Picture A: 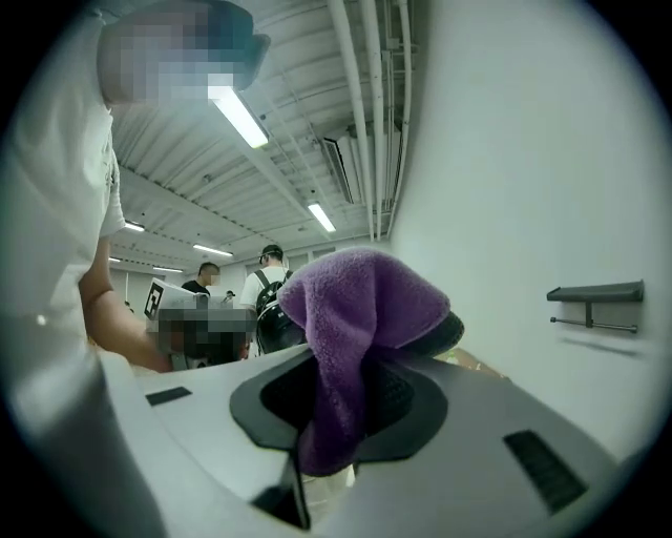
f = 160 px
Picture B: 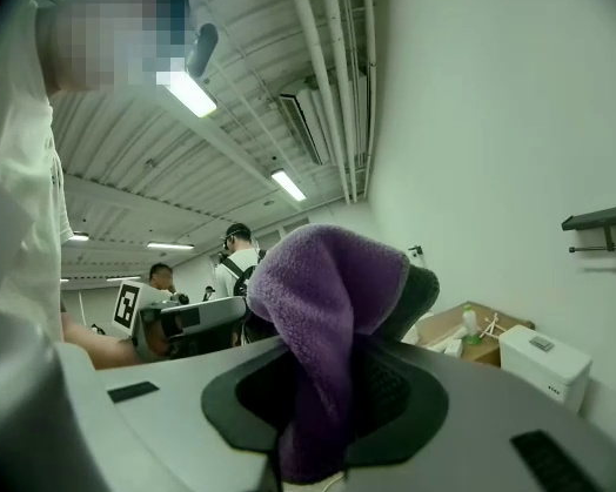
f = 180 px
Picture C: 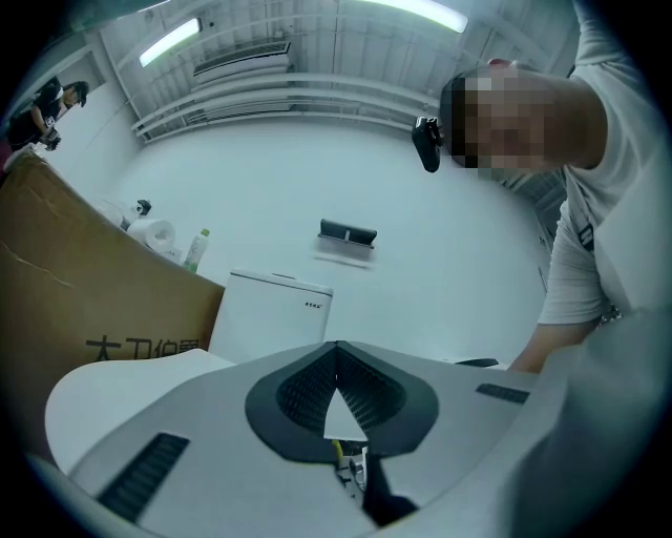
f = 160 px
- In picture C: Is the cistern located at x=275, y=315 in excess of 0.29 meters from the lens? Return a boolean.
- True
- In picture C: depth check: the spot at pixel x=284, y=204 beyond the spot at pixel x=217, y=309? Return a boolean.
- True
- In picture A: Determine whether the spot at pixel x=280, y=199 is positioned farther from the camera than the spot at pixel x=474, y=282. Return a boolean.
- True
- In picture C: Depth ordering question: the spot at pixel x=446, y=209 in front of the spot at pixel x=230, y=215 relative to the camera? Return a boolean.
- False
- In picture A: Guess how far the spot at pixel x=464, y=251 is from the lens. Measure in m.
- Around 0.87 meters
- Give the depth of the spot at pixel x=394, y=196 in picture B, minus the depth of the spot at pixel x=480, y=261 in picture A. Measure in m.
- 1.31 meters
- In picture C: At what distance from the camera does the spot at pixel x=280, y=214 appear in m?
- Around 0.88 meters
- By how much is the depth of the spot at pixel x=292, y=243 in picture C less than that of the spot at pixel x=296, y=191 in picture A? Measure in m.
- 1.55 meters
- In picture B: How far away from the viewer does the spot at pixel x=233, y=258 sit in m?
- Around 1.16 meters
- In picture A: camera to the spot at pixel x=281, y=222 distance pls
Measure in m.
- Around 3.29 meters
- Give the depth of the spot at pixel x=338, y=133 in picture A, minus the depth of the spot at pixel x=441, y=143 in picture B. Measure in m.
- 0.54 meters
